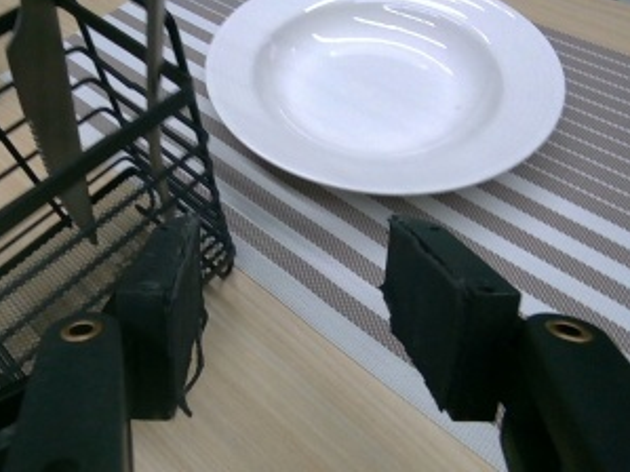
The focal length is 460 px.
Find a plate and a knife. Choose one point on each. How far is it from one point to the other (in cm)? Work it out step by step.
Plate: pixel (386, 79), depth: about 30.8 cm
Knife: pixel (36, 55), depth: about 16.5 cm
Difference across the image: about 17.2 cm
Depth difference = 30.8 - 16.5 = 14.3 cm
Total distance = sqrt(difference across the image^2 + depth difference^2) = sqrt(17.2^2 + 14.3^2) = 22.4 cm
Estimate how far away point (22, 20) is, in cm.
15.8
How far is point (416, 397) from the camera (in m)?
0.202
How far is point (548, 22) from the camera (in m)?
0.347
